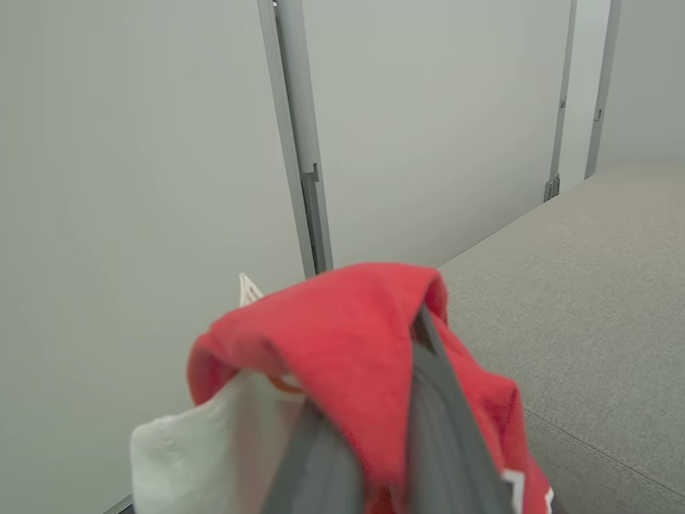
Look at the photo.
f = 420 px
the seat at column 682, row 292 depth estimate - 19.0 in
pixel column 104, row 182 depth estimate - 21.8 in
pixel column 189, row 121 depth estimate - 23.7 in
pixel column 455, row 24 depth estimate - 35.2 in
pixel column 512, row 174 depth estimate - 50.0 in
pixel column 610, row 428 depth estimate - 14.1 in
